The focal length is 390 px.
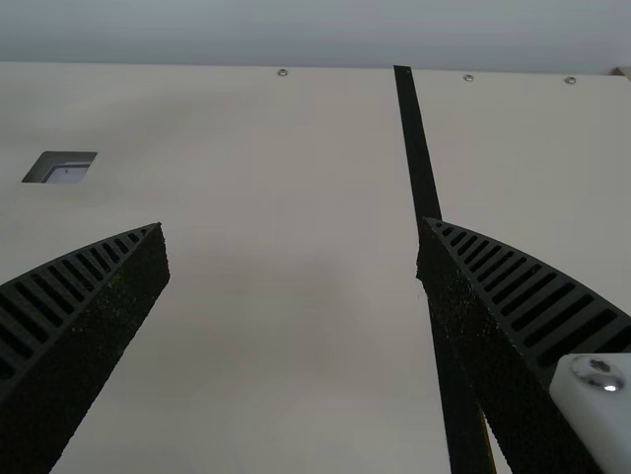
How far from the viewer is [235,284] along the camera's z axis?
0.32 m

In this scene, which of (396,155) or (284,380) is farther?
(396,155)

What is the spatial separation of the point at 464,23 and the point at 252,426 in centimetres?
57.5

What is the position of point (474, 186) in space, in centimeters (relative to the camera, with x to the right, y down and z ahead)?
(16.4, -5.2, 39.9)

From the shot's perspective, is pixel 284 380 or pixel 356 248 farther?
pixel 356 248

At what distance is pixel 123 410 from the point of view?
261 millimetres

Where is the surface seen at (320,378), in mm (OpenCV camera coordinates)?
(3, 101, 275)

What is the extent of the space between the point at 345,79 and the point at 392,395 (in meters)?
0.41

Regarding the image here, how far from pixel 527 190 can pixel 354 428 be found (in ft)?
0.97

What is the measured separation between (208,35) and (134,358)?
18.77 inches

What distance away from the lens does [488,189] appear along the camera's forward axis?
0.40 meters

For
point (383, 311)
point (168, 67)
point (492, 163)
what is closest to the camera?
point (383, 311)

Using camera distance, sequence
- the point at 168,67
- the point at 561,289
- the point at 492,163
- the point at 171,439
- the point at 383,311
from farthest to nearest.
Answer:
the point at 168,67
the point at 492,163
the point at 383,311
the point at 171,439
the point at 561,289

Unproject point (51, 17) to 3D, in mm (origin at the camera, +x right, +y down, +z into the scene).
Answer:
(-378, -313, 548)

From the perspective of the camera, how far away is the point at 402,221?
36.8 cm

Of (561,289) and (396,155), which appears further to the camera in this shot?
(396,155)

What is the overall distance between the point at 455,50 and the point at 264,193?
1.293 ft

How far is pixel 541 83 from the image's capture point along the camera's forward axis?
52.3 centimetres

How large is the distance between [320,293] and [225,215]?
0.12 metres

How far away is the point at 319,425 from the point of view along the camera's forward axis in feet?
0.84

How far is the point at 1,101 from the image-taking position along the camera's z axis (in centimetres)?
49.0

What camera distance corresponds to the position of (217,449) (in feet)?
0.81

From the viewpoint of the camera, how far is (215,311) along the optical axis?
0.31 metres
